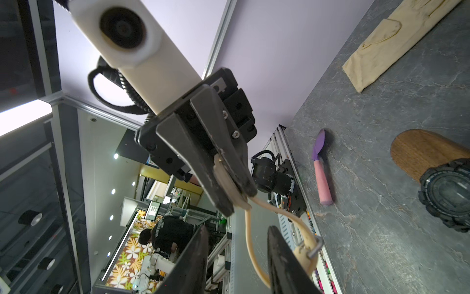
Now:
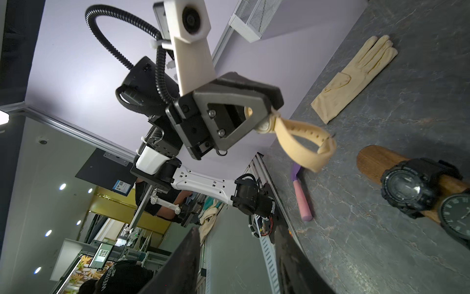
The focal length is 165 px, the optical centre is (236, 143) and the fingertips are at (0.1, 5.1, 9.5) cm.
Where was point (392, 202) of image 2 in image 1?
[432, 211]
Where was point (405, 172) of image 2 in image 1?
[460, 175]
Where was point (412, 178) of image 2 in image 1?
[468, 185]
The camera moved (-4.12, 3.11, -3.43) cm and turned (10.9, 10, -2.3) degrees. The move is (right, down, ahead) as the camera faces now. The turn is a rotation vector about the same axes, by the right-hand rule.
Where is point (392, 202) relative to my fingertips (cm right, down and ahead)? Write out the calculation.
Match in image 1: (432, 211)
Lens distortion: small
Without the rotation = (432, 211) rotated by (-10.9, -10, 2.3) degrees = (385, 242)
Shift in y = 242 - 202 = 40 px
Pixels from centre = 242 - 143 = 99 px
Depth = (focal length * move down - pixels from centre * move ahead) / shift = (165 * 3.11 - 99 * (-3.43)) / 40 = (513.15 - (-339.57)) / 40 = 852.72 / 40 = 21.3 cm
Right of the camera: about 20.3 cm
Down from the camera: about 7.2 cm
Offset = (right, down, depth) - fingertips = (20.3, 7.2, 21.3) - (0.1, 5.1, 9.5) = (20.2, 2.1, 11.8) cm
Between the fingers? no
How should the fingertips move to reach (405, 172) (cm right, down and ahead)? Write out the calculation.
Match in image 1: (460, 175)
Lens distortion: small
Without the rotation = (460, 175) rotated by (-10.9, -10, 2.3) degrees = (400, 207)
Shift in y = 207 - 172 = 35 px
Pixels from centre = 207 - 143 = 64 px
Depth = (focal length * move down - pixels from centre * move ahead) / shift = (165 * 3.11 - 64 * (-3.43)) / 35 = (513.15 - (-219.52)) / 35 = 732.67 / 35 = 20.9 cm
Right of the camera: about 21.5 cm
Down from the camera: about 3.5 cm
Offset = (right, down, depth) - fingertips = (21.5, 3.5, 20.9) - (0.1, 5.1, 9.5) = (21.4, -1.6, 11.4) cm
Between the fingers? no
